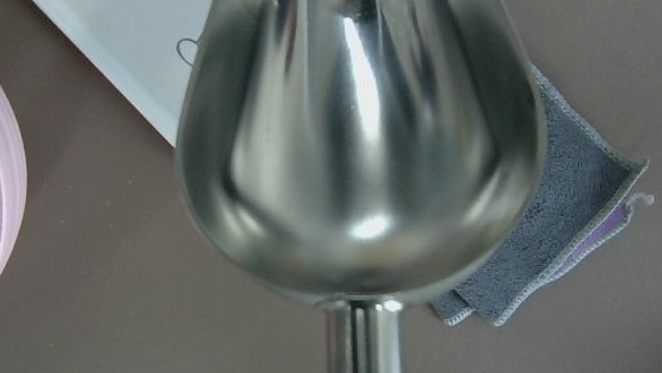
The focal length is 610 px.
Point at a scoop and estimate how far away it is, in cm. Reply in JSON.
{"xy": [361, 154], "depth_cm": 12.0}
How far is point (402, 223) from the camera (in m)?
0.119
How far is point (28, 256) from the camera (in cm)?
36.3
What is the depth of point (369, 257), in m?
0.118
